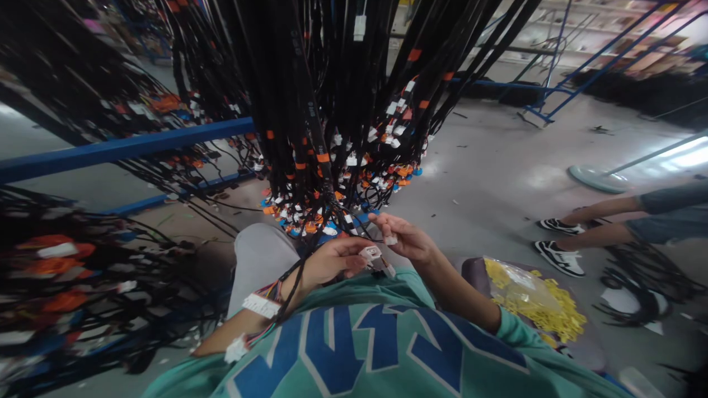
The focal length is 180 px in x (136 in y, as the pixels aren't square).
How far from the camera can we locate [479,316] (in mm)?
249

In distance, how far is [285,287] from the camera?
238mm

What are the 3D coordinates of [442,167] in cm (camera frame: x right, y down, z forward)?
(77.7, -37.3, 164.0)

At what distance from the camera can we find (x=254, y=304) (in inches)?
8.11

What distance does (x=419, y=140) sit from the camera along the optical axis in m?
0.509

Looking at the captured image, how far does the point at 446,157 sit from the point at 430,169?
0.886ft

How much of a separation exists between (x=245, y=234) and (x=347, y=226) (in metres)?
0.316

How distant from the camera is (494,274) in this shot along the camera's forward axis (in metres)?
0.543

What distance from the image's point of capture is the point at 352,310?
0.623 ft

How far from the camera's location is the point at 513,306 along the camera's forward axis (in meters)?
0.495

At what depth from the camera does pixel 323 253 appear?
24.0 centimetres

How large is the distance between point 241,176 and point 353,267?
95.9 centimetres

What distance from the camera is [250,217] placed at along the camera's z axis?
1.056 m

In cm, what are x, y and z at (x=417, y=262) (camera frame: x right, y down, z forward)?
(10.1, 13.5, 29.0)

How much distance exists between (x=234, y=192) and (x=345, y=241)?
43.42 inches

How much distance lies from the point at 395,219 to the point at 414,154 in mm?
353

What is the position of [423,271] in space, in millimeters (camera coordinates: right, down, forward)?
(110, 155, 290)

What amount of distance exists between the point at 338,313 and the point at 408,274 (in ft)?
0.879
